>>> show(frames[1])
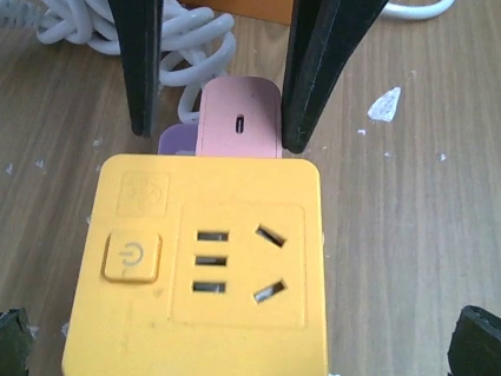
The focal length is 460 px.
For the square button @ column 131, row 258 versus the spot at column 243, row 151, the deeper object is the spot at column 243, row 151.
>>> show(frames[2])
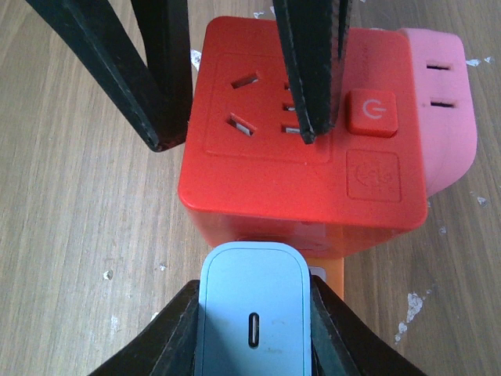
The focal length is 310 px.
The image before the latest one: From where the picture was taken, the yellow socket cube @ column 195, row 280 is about eleven centimetres away.
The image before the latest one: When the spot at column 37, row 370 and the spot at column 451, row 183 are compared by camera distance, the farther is the spot at column 451, row 183.
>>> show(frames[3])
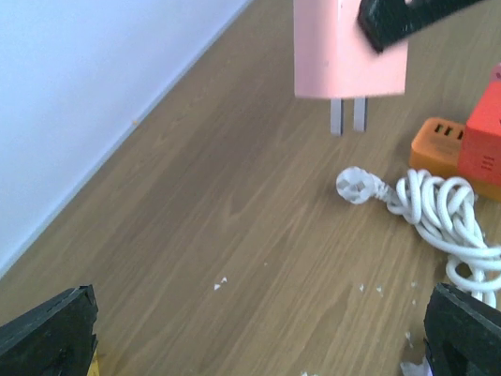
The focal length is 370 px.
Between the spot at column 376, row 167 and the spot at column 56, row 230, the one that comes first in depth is the spot at column 376, row 167.
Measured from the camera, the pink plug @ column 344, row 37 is twelve centimetres away.
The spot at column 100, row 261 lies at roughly forty-two centimetres from the camera.
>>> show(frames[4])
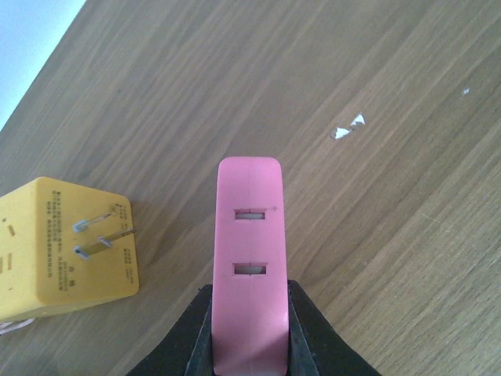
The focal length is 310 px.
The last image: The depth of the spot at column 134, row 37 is twenty-three centimetres.
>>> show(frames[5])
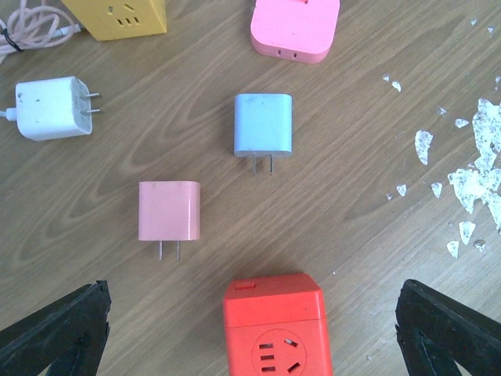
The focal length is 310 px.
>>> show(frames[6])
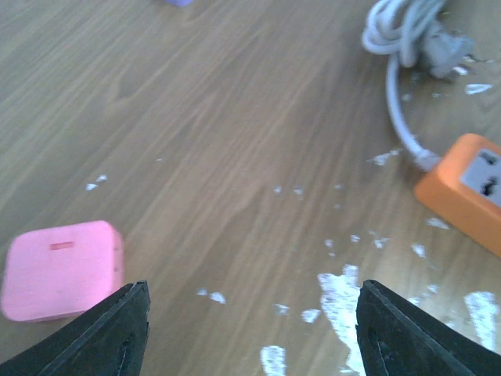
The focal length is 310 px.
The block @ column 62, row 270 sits eighteen centimetres from the camera.
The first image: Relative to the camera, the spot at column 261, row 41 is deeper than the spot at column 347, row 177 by four centimetres.
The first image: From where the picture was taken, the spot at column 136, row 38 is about twelve centimetres away.
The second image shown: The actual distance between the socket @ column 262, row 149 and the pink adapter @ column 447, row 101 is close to five centimetres.
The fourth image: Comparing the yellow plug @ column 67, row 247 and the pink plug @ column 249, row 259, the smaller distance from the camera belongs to the pink plug.
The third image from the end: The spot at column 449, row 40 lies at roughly fourteen centimetres from the camera.
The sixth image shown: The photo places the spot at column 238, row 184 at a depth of twenty-two centimetres.
